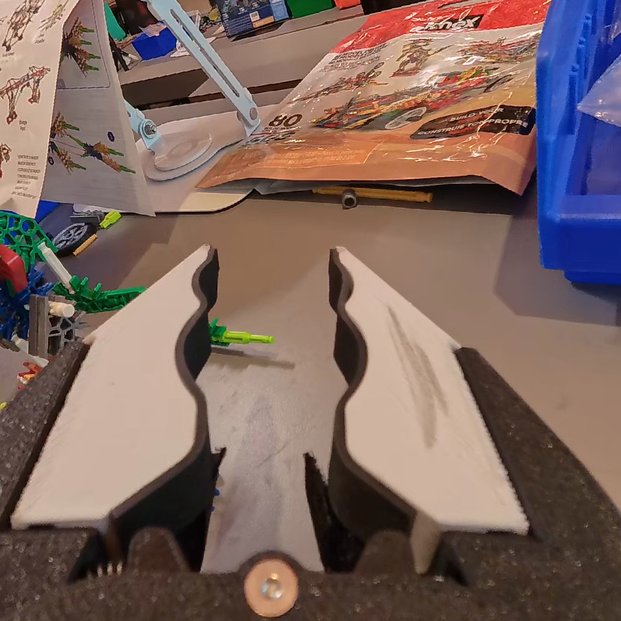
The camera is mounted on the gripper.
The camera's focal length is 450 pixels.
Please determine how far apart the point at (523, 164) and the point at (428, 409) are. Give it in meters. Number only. 0.214
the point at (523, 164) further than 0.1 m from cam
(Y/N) Y.
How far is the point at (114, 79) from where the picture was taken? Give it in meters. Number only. 0.268
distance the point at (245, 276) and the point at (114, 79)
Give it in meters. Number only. 0.148
